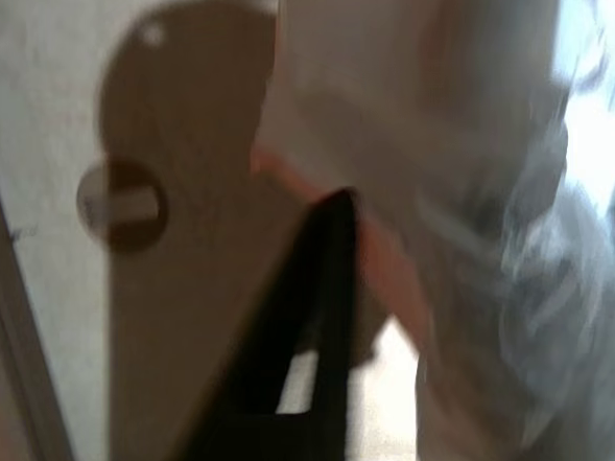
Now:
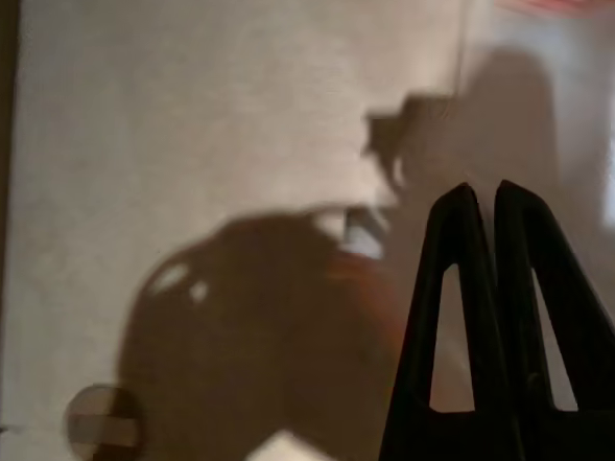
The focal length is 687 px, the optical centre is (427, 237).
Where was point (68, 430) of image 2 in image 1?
[84, 218]
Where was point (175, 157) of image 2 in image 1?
out of view
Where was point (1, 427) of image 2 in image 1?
[15, 233]
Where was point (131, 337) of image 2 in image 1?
[120, 102]
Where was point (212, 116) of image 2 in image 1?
out of view
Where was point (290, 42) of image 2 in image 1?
out of view
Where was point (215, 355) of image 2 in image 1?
[216, 99]
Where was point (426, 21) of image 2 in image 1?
out of view
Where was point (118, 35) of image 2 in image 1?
out of view
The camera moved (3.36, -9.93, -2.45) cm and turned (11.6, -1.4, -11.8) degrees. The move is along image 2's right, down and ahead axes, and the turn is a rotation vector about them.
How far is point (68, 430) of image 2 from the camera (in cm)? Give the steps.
Same point in image 1: (84, 218)
Lens distortion: small
With the camera's turn undone = (84, 218) rotated by (-11.6, 1.4, 11.8) degrees = (100, 288)
Disparity in y = 288 − 430 = -142 px
Pixels from centre = 288 − 237 = 51 px
Depth = (focal length × move down − pixels from centre × move ahead) / disparity = (687 × (-9.93) − 51 × (-2.45)) / (-142) = (-6821.91 − (-124.95)) / (-142) = -6696.96 / (-142) = 47.2 cm
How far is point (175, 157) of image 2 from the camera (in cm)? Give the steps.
Same point in image 1: out of view, so can't triangulate
Depth ≈ 45.7 cm
